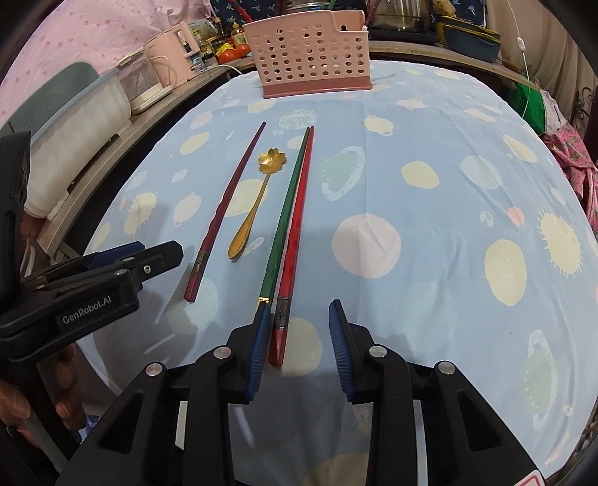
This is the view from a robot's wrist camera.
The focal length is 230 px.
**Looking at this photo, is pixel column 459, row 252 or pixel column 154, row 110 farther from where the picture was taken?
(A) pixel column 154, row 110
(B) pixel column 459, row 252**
A

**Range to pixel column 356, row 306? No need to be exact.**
5 inches.

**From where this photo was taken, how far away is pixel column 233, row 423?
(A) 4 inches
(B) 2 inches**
A

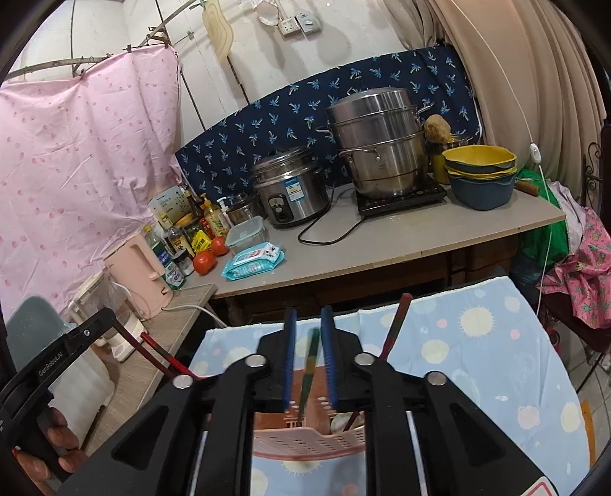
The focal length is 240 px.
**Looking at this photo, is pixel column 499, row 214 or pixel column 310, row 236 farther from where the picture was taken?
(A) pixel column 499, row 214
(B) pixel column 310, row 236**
B

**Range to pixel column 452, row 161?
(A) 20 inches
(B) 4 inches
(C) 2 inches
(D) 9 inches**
A

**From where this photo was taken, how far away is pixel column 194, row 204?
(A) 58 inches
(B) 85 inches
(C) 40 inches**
C

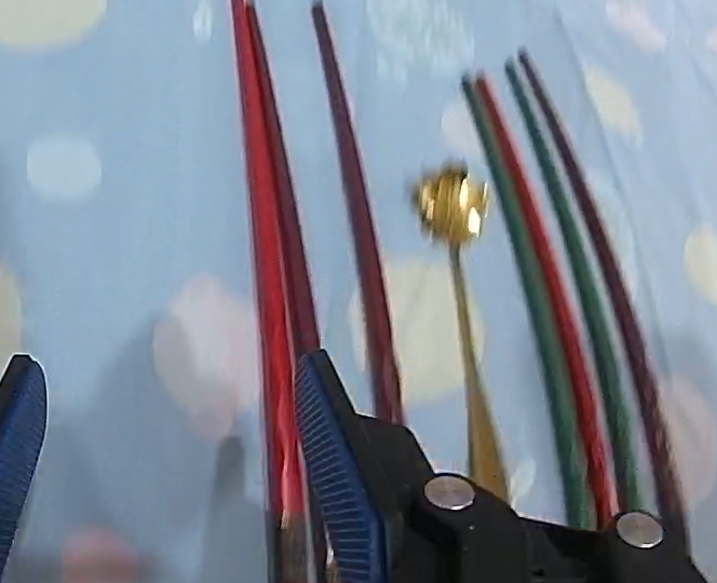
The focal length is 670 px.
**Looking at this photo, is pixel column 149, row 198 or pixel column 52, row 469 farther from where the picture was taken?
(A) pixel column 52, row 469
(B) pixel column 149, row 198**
B

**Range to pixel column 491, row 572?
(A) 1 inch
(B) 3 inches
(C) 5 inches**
B

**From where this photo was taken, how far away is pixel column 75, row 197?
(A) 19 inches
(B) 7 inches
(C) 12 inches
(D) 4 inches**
B

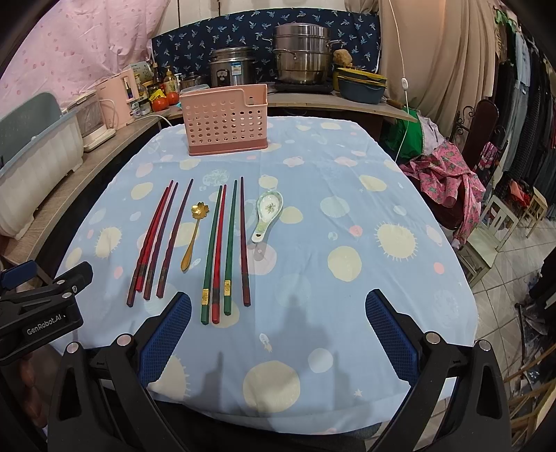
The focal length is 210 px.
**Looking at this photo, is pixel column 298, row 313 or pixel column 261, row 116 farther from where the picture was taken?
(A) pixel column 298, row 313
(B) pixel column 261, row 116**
B

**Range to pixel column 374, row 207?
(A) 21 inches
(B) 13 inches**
B

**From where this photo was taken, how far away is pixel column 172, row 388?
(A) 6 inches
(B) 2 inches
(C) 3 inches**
A

